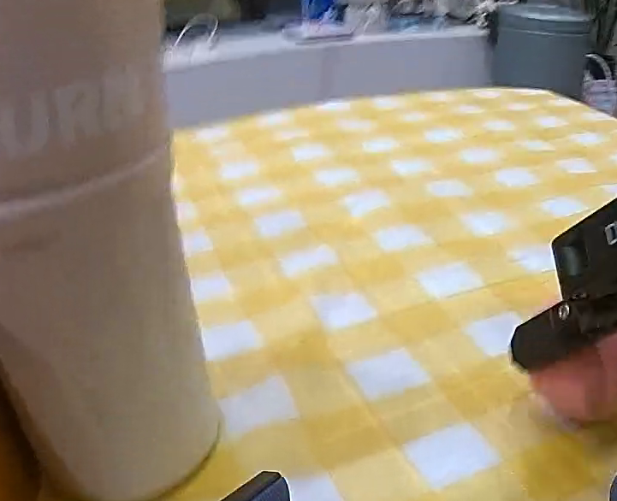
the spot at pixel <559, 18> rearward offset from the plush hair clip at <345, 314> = no plush hair clip in view
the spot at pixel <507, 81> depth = 160 centimetres
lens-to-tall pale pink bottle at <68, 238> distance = 19 centimetres
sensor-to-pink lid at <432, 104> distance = not in this picture
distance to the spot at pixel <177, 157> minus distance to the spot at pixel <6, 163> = 38 centimetres
